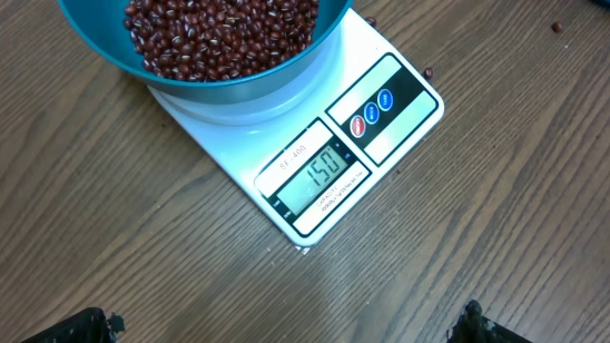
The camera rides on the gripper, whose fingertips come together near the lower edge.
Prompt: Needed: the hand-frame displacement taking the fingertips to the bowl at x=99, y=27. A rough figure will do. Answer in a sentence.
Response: Expressed in the hand's own frame, the displacement to the bowl at x=99, y=27 is 106 millimeters left, 71 millimeters up and 154 millimeters forward.

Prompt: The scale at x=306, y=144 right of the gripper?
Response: Yes

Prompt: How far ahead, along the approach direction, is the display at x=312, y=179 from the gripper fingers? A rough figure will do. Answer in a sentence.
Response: The axial distance from the jaws to the display at x=312, y=179 is 163 millimeters.

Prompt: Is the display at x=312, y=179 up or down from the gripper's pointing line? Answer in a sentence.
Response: In the gripper frame, pointing straight at the display at x=312, y=179 requires the gripper to move down.

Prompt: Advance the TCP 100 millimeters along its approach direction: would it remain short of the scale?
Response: Yes

